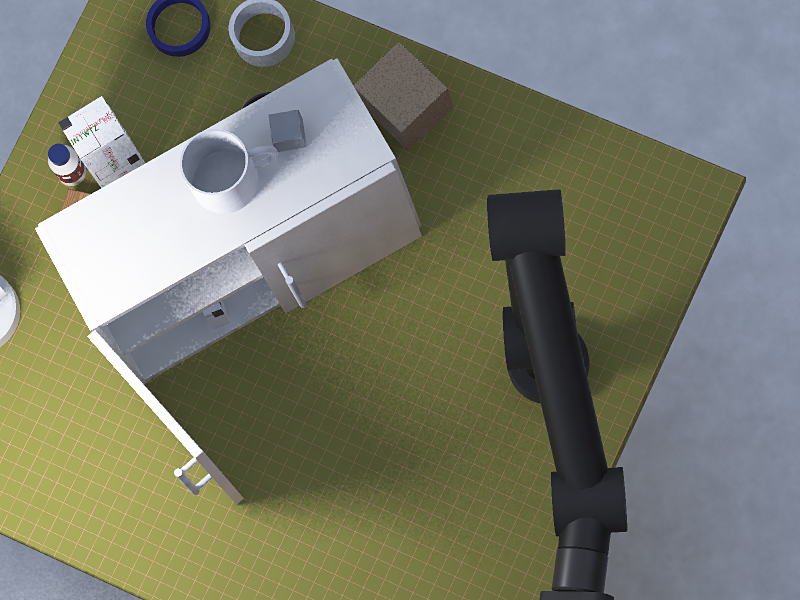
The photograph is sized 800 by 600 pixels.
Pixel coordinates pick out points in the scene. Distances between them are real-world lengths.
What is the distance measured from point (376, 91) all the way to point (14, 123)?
4.196 ft

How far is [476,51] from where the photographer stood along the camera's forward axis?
5375 millimetres

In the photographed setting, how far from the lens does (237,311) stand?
4365mm

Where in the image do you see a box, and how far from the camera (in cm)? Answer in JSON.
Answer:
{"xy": [404, 96], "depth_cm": 433.7}

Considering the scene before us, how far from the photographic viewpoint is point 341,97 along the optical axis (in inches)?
160.94

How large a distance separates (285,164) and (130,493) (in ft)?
1.89

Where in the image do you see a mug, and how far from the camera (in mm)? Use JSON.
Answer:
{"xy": [222, 170], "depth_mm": 4077}

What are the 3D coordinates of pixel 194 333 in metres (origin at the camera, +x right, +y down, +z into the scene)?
(-0.297, 0.048, 4.364)

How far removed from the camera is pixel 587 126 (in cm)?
438.9

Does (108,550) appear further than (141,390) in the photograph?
Yes

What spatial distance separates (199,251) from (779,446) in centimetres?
145.0

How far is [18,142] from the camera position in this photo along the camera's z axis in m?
4.48

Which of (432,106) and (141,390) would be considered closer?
(141,390)

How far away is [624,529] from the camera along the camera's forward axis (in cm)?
405.9

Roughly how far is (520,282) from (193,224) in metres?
0.45

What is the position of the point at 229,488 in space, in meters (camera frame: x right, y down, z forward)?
(-0.238, 0.263, 4.212)

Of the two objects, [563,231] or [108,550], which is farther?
[108,550]

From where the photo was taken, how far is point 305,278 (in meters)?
4.27

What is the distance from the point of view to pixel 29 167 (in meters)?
4.47
